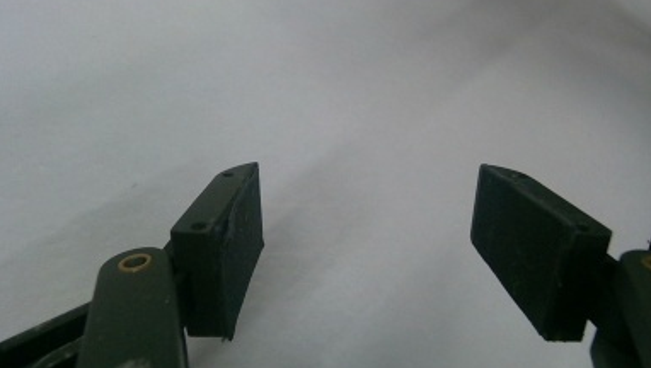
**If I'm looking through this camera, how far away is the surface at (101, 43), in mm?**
147 mm

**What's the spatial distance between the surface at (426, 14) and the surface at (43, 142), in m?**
0.207 m

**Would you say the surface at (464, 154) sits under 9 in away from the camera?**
Yes

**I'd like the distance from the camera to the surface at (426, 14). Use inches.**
8.9 in

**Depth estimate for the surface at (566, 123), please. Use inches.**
8.8 in

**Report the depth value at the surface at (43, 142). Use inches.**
4.9 in

